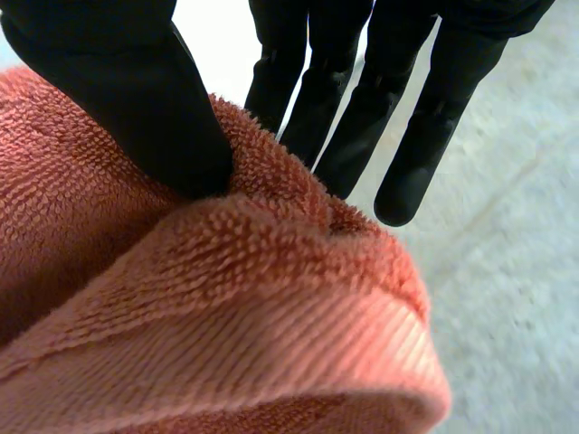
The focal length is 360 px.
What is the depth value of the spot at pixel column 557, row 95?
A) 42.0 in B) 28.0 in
B

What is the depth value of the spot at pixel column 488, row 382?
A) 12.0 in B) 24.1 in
B

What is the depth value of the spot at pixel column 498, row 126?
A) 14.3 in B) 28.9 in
B

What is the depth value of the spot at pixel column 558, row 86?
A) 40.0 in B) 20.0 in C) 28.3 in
C

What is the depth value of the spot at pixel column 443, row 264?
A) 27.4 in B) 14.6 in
A

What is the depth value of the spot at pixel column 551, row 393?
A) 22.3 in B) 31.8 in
A

